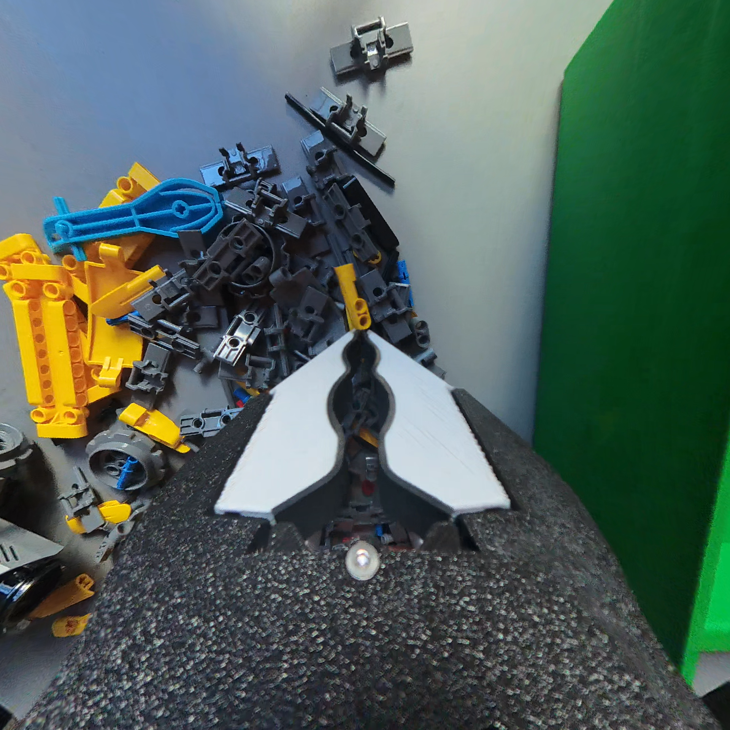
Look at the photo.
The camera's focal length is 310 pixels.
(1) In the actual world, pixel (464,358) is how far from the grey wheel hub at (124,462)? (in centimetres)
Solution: 19.4
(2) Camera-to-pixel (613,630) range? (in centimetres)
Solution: 4.7
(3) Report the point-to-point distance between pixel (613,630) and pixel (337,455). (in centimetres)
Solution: 5.6
